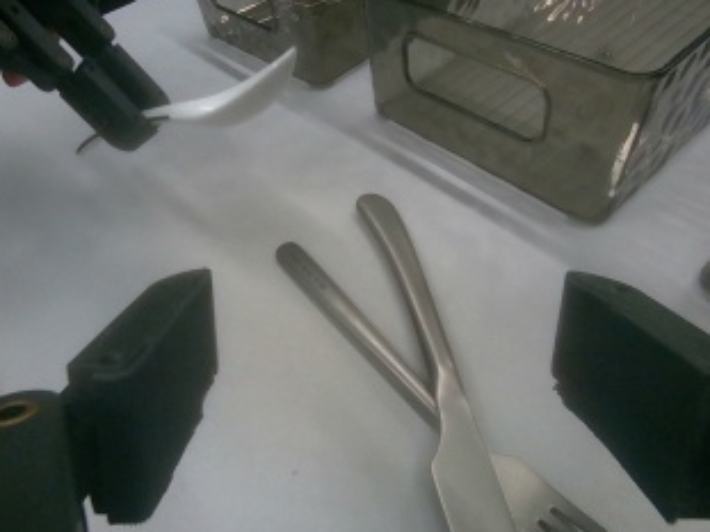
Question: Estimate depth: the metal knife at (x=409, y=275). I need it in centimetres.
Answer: 22.2 centimetres.

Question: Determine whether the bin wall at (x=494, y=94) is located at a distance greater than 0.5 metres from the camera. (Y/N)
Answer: N.

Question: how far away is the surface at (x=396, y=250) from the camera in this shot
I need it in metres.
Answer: 0.232 metres.

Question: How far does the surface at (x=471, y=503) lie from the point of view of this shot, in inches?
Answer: 6.1 inches.

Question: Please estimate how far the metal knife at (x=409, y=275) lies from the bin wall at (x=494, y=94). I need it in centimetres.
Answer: 10.6 centimetres.

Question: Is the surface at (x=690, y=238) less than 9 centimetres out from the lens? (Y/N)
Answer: N.

